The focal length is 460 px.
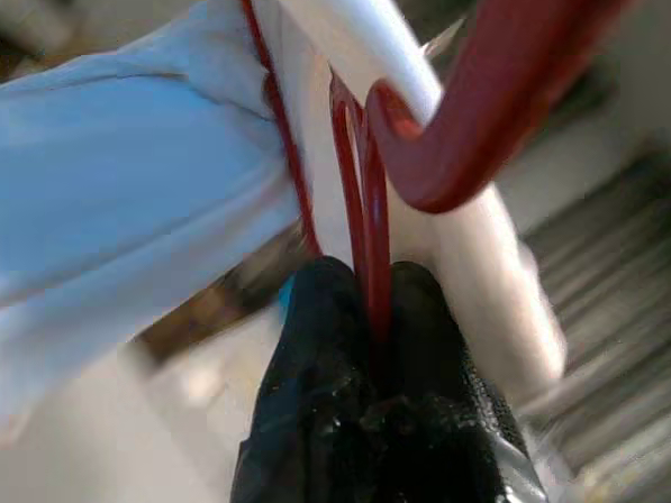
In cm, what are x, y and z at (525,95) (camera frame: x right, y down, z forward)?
(1.9, -1.5, 4.5)

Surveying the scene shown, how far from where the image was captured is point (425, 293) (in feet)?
0.227

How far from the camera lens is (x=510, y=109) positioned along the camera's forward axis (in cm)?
4.5

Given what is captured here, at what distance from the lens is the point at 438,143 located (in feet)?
0.178

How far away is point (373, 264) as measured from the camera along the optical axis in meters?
0.069

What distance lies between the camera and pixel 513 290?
0.208 feet

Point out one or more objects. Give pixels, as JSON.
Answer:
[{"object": "hanger", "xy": [468, 108]}]

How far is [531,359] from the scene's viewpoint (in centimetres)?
6.6

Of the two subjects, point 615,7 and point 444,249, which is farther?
point 444,249

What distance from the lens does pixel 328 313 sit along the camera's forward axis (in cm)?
6.6

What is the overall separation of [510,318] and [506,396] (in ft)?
0.043

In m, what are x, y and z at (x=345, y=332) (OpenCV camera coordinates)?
(0.001, 0.011, 0.063)

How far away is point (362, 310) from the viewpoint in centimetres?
6.9

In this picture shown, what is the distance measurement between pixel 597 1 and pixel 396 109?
0.025 m

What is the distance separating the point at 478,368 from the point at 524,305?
1.1cm

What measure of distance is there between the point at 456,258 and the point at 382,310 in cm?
1.3

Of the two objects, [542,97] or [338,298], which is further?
[338,298]
